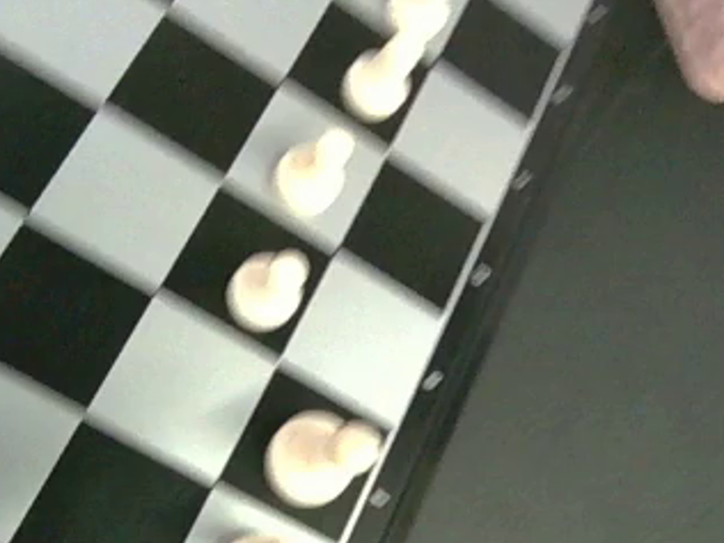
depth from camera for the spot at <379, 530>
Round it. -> 8 inches
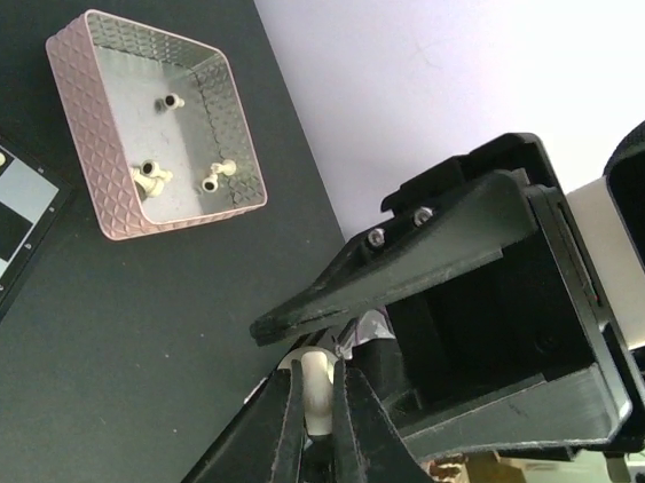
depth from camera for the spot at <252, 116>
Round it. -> 23 inches
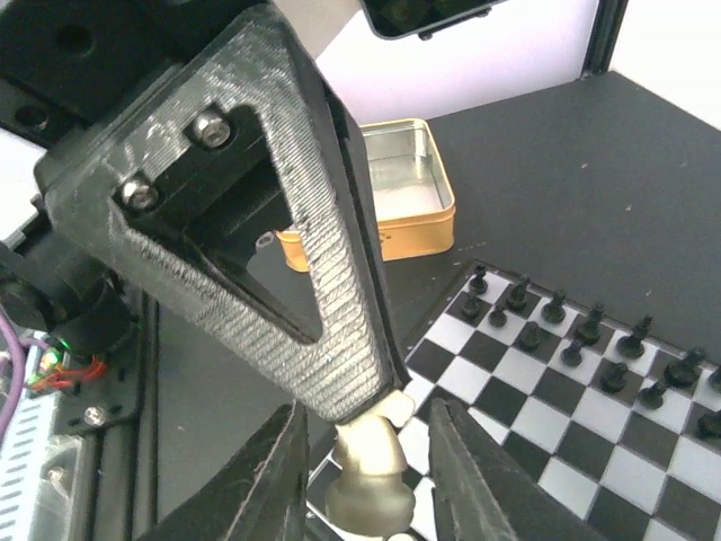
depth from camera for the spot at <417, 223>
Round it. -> 17 inches
